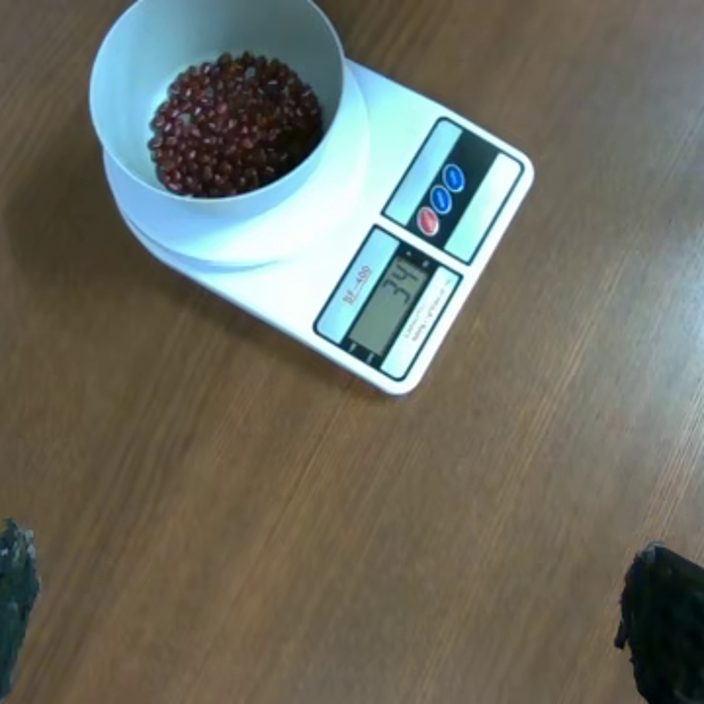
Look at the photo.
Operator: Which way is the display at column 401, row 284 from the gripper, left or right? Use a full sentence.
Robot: In this image, the display at column 401, row 284 sits on the gripper's right.
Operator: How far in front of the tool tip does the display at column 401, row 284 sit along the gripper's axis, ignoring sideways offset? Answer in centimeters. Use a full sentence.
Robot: Along the gripper's pointing direction, the display at column 401, row 284 lies ahead of the fingertips by 25.0 centimetres.
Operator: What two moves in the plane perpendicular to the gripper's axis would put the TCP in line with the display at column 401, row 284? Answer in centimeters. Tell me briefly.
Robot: Go 3.4 centimetres right and 4.5 centimetres down.
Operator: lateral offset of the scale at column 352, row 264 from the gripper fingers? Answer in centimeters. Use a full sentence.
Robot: Lining my fingers up with the scale at column 352, row 264 takes a sideways move of 0.7 centimetres right.
